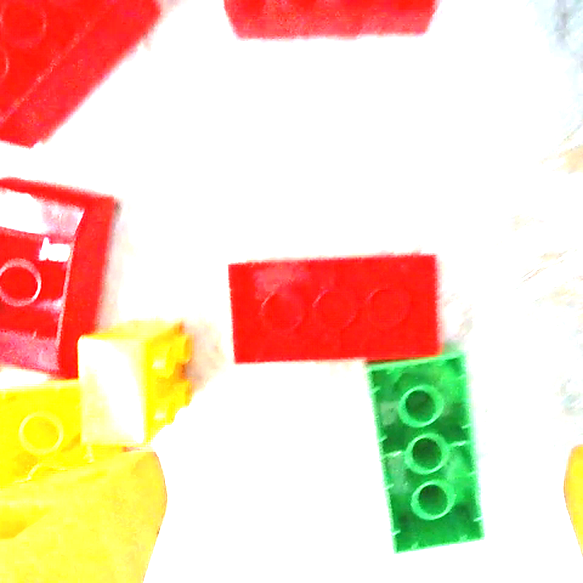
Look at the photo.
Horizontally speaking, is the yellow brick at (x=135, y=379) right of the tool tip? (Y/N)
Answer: N
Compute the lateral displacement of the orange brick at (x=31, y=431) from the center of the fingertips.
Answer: left by 10.4 centimetres
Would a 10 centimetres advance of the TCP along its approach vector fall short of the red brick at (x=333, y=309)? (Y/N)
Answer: N
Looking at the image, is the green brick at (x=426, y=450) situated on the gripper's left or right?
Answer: right
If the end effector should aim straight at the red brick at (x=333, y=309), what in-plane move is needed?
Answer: left by 1.0 centimetres and up by 0.3 centimetres
